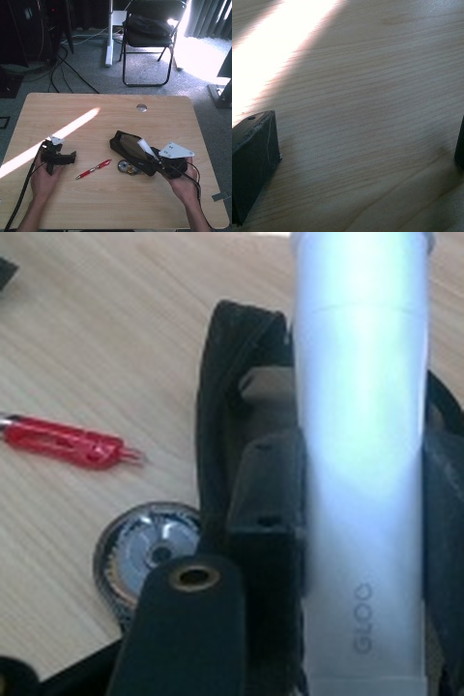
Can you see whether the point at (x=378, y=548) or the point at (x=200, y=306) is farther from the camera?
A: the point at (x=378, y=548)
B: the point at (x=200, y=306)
B
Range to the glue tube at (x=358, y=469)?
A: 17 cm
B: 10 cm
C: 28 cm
B
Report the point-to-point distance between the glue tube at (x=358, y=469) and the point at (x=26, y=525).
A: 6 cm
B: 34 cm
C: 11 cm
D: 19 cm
D
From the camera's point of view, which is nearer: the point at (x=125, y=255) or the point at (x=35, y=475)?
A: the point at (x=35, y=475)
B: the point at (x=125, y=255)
A
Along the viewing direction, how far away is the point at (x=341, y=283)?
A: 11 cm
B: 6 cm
A
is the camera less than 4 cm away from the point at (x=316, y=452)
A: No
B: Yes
A
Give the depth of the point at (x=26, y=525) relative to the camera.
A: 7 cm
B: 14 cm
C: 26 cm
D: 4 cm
C
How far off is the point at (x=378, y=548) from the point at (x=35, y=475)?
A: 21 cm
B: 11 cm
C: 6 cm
A
